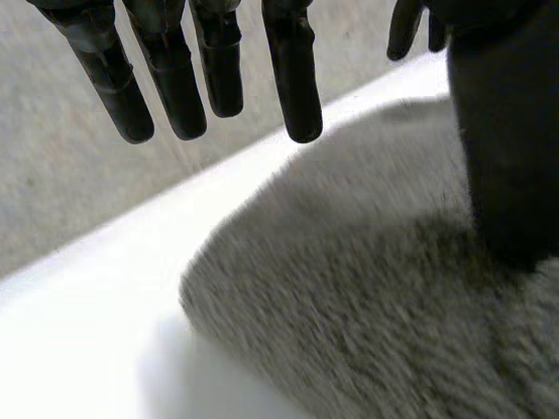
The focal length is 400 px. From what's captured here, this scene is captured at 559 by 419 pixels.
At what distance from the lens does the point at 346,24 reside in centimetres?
78.6

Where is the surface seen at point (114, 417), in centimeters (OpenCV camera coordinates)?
(-8.9, 11.2, 21.4)

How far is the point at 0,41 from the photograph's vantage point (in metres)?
0.516

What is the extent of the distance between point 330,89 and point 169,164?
0.354 m

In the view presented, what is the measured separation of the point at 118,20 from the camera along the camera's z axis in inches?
22.98

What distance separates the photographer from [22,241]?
1.814 ft

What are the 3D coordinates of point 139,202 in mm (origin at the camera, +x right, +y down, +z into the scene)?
(-218, -11, 624)

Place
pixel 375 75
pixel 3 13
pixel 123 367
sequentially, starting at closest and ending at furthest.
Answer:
pixel 123 367
pixel 3 13
pixel 375 75

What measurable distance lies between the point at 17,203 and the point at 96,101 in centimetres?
17.7

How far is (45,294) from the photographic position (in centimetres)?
43.2

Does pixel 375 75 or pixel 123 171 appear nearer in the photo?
pixel 123 171

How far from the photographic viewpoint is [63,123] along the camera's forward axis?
1.842 ft

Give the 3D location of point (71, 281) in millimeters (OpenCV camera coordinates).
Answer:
(-228, 79, 437)

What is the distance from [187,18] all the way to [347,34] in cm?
32.9

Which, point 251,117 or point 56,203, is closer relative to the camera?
point 56,203

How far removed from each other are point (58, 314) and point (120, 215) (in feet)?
0.851

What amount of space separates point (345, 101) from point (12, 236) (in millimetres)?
587

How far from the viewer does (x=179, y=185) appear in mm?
647

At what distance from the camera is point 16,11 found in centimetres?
52.1

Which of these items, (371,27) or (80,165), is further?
(371,27)

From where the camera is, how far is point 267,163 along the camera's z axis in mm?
558

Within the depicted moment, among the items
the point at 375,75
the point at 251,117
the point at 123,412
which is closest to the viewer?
the point at 123,412

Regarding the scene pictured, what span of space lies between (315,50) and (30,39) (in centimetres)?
46.4
